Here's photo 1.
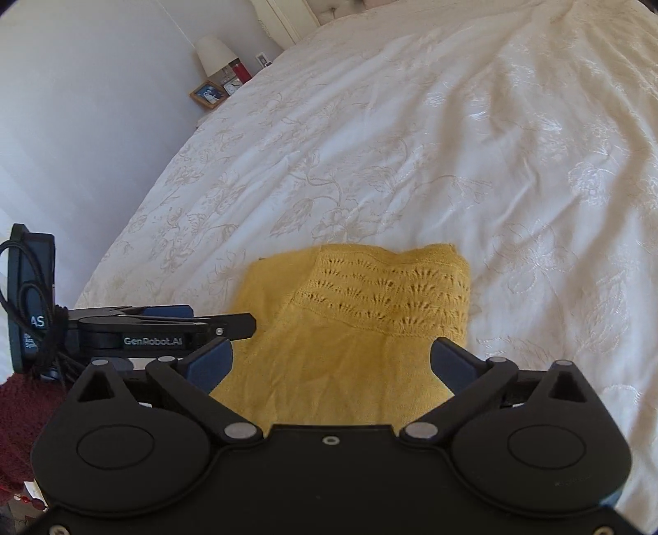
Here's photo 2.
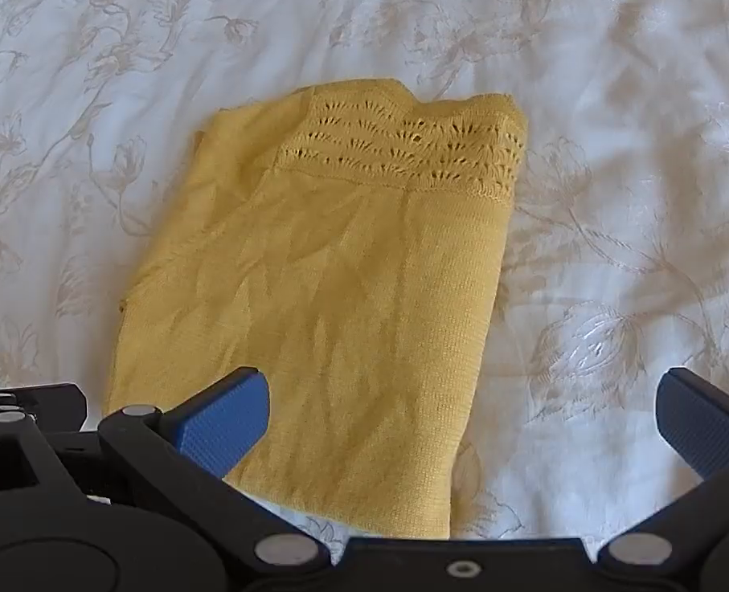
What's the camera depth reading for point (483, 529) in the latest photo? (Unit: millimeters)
Approx. 250 mm.
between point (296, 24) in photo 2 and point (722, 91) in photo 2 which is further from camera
Point (296, 24) in photo 2.
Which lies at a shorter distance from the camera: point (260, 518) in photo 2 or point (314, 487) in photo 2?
Point (260, 518) in photo 2.
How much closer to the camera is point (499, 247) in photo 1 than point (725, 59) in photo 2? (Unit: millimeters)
81 mm.
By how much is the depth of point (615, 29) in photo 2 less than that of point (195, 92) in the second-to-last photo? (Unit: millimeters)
1085 mm.
